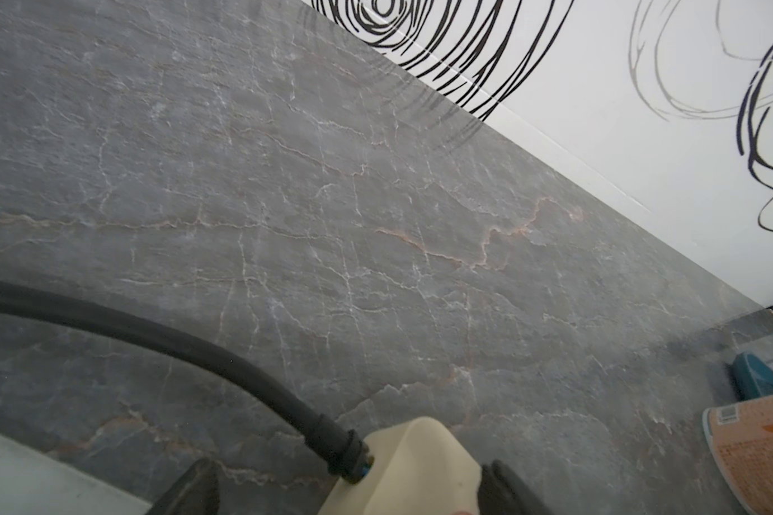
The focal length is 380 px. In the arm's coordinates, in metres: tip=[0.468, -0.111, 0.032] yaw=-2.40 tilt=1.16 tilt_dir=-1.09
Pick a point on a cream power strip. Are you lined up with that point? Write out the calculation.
Cream power strip: pixel (392, 507)
Spot straight below the gripper: (301, 486)
Gap right in the picture: about 0.013 m
Gap up in the picture: about -0.007 m
Picture right, in the arm's axes = (cos(yaw), sin(yaw)) = (cos(-2.40), sin(-2.40)) = (-0.737, -0.675)
Picture up, in the arm's axes = (-sin(yaw), cos(yaw)) = (0.675, -0.737)
Move = gap right * picture right + gap up * picture up = 0.013 * (-0.737, -0.675) + (-0.007) * (0.675, -0.737) = (-0.014, -0.004) m
New position = tip + move = (0.468, -0.111) + (-0.014, -0.004) = (0.454, -0.115) m
Length of the move = sqrt((-0.014)^2 + (-0.004)^2) = 0.015 m
Lined up (within 0.02 m)? 0.015 < 0.02, so yes
